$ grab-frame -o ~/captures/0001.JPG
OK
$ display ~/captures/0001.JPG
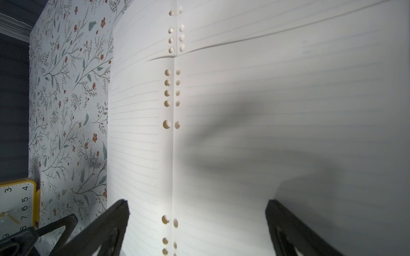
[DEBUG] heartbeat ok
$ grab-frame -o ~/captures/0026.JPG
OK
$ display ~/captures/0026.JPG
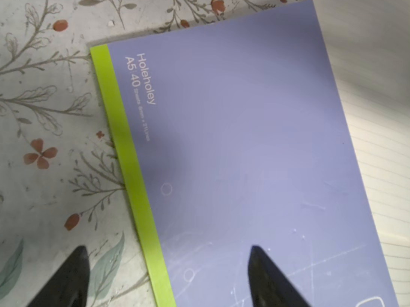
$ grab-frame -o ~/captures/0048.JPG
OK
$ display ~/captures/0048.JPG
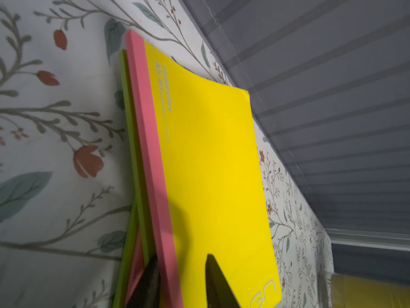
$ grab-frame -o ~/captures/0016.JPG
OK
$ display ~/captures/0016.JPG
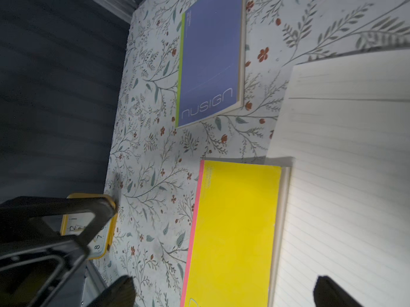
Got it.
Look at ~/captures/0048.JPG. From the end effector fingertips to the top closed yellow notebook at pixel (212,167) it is 0.068 m.
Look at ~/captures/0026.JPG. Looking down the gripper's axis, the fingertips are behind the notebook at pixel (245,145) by 0.077 m.
